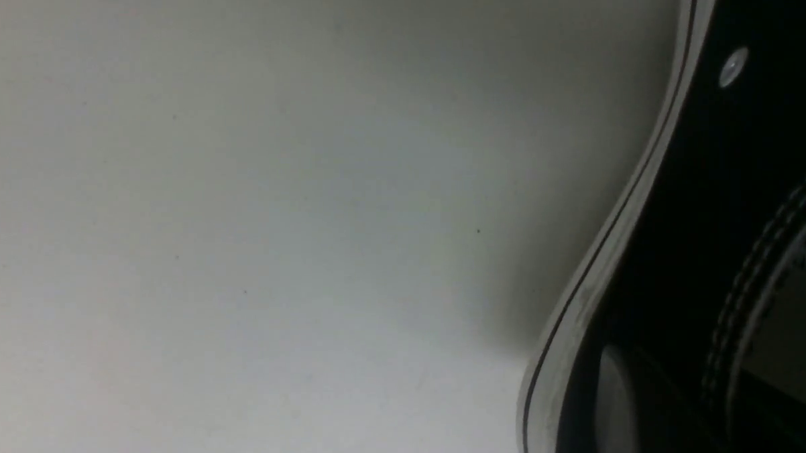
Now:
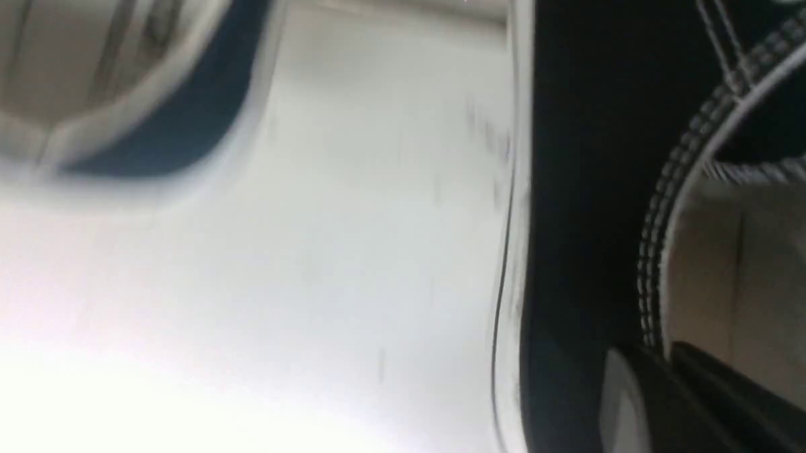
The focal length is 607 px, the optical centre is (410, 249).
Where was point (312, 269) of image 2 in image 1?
out of view
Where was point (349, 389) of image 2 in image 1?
out of view
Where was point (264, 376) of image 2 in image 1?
out of view
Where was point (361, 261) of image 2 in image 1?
out of view
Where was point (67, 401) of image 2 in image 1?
out of view
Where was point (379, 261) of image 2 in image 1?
out of view
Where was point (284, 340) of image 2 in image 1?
out of view
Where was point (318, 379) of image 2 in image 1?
out of view
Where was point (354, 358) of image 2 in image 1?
out of view
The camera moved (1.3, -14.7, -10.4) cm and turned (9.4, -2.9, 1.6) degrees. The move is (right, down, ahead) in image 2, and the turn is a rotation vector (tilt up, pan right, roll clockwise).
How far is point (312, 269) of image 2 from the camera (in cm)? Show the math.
In image 1: out of view, so can't triangulate
Depth by eye ≈ 28.6 cm
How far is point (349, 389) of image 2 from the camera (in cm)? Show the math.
In image 1: out of view, so can't triangulate
Depth by eye ≈ 29.2 cm
